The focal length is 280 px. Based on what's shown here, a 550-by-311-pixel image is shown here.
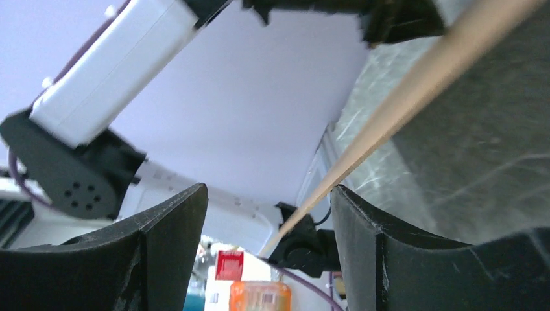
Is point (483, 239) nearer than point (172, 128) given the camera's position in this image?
Yes

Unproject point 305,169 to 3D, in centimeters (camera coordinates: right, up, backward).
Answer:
(6.7, -3.9, -73.3)

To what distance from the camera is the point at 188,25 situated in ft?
0.837

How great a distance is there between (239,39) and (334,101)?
0.235 metres

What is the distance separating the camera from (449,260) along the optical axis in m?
0.045

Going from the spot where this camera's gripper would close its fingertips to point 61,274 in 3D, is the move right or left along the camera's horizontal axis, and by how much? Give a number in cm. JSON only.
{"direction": "left", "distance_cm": 3.4}

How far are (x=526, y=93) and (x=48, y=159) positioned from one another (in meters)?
0.440

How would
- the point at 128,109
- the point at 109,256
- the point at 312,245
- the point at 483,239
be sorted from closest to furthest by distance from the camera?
the point at 109,256
the point at 483,239
the point at 312,245
the point at 128,109

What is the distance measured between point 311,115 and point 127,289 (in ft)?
1.886

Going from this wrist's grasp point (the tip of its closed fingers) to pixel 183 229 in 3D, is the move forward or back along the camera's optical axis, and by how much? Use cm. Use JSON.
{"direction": "back", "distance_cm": 3.8}

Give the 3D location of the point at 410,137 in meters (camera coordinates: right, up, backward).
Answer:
(0.172, 0.023, -0.368)

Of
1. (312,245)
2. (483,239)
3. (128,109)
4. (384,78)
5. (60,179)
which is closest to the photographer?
(483,239)

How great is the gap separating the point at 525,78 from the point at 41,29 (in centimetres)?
65.9

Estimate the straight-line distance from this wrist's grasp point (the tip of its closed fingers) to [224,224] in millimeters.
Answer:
232

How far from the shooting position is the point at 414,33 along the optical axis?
0.309 metres

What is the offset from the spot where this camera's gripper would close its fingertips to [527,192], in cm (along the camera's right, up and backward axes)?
(20.3, -1.2, -7.3)

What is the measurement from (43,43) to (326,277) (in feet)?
2.134

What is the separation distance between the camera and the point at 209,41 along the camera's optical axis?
501mm

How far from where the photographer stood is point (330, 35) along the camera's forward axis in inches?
20.11

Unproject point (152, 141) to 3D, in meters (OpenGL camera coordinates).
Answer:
(-0.286, 0.028, -0.629)

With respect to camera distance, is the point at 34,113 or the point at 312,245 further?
the point at 312,245

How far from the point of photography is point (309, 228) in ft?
1.297

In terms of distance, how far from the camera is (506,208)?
0.236 meters

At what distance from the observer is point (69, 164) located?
0.279 meters

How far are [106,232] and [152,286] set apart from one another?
0.070ft

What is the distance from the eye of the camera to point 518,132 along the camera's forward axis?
236 mm

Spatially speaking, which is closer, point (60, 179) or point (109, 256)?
point (109, 256)
